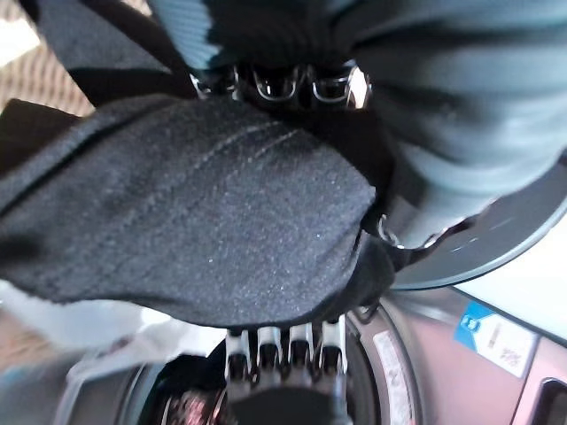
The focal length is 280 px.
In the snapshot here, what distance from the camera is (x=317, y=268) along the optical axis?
99mm

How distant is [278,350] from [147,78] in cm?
16.8

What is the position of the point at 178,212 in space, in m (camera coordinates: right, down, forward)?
(-0.032, -0.005, 0.081)

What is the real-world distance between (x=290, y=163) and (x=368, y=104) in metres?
0.04

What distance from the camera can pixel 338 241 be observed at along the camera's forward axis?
0.10 metres

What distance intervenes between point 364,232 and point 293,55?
0.06 m

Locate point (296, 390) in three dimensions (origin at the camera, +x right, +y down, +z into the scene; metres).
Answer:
(0.004, 0.105, 0.180)

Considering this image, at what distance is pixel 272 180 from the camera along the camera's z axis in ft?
0.27

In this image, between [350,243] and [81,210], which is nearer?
[81,210]

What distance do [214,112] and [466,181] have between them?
66 mm

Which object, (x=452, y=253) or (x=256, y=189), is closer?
(x=256, y=189)

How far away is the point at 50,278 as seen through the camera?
0.07 meters

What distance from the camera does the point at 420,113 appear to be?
5.6 cm

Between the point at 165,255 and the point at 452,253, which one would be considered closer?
the point at 165,255

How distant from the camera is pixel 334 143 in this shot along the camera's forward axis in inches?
3.39

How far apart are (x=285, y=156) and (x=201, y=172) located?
25 mm

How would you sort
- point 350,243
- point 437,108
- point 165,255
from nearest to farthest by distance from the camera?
point 437,108, point 165,255, point 350,243

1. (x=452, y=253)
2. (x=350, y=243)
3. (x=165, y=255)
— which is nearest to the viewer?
(x=165, y=255)

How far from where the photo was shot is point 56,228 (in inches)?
2.67

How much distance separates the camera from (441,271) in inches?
11.78

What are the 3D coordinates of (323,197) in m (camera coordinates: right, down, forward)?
(0.011, -0.010, 0.088)

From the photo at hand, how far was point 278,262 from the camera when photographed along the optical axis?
91 mm

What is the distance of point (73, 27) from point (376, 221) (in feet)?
0.43
